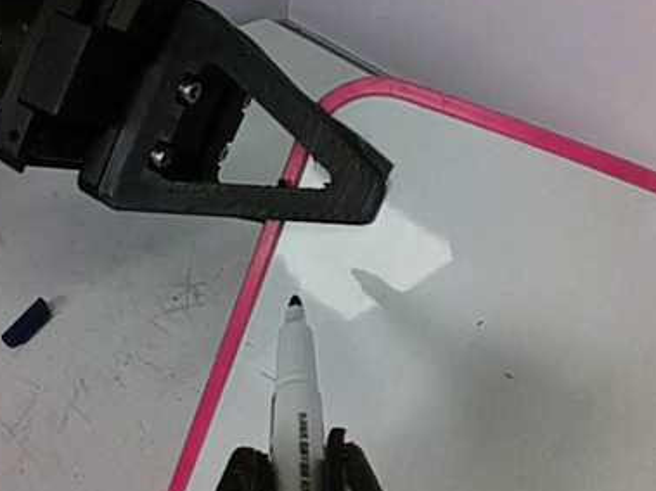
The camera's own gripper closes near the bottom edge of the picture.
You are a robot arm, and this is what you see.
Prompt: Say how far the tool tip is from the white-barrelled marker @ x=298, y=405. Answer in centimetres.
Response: 1.2 centimetres

